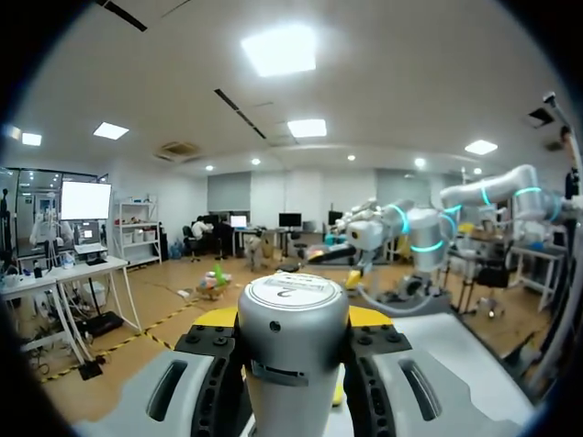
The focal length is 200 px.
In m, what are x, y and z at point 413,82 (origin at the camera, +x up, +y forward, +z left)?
(1.583, 1.482, -1.376)

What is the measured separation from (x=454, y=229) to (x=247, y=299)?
74.2cm

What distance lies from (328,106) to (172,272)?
4066mm

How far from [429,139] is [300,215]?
3.462 meters

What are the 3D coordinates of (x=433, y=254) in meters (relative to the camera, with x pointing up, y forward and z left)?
(-0.098, 0.428, -0.394)

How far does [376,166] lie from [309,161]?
183.9 cm

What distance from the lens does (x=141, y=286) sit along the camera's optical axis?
7.684 ft

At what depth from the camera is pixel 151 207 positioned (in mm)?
4029

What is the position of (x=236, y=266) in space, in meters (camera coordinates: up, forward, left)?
(-1.066, 4.122, 1.229)

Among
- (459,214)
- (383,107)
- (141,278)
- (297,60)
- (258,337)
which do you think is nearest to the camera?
(258,337)

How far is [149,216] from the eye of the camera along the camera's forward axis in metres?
3.983

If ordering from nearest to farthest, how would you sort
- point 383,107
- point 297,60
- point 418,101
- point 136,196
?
1. point 297,60
2. point 418,101
3. point 383,107
4. point 136,196

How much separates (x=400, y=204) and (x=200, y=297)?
2.691m

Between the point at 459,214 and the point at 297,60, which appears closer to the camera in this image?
the point at 459,214

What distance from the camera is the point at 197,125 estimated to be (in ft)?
8.720

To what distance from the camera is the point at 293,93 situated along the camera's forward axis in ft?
6.801

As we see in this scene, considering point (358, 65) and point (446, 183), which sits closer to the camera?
point (358, 65)

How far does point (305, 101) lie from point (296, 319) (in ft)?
8.939

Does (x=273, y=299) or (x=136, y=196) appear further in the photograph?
(x=136, y=196)

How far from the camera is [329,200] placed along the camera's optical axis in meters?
5.073

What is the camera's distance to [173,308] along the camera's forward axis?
1936 millimetres

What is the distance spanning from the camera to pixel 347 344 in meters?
0.072

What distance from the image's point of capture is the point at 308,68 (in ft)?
4.928
